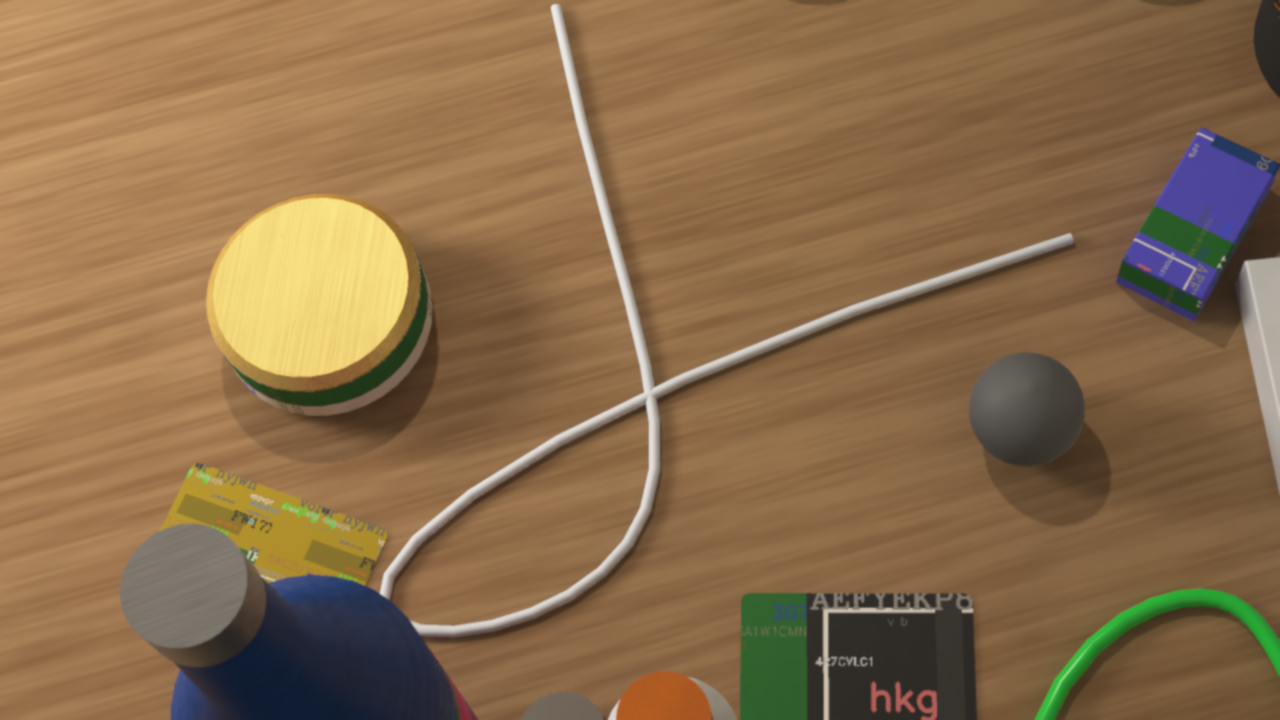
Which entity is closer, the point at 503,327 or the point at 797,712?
the point at 797,712

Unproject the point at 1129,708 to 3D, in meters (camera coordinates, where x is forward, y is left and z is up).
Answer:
(0.747, -0.177, -0.126)

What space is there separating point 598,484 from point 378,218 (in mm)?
136

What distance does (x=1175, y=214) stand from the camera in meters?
0.798

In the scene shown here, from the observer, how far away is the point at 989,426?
76.0 cm

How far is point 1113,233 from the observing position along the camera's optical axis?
0.822 metres

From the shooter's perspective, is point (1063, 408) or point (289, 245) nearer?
point (1063, 408)

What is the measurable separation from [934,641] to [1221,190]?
0.209 m

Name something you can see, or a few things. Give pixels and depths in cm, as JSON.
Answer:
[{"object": "box", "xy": [1197, 223], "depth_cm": 79.6}]

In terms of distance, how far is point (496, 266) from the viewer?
0.841 metres

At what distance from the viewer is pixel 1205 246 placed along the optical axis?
792 millimetres

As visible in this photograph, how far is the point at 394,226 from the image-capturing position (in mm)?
815

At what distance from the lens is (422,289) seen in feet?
2.658

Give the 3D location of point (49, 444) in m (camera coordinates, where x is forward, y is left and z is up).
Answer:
(0.827, 0.236, -0.034)

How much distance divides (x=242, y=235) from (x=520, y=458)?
142 mm

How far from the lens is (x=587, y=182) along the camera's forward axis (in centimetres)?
85.2

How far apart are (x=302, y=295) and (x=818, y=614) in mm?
234
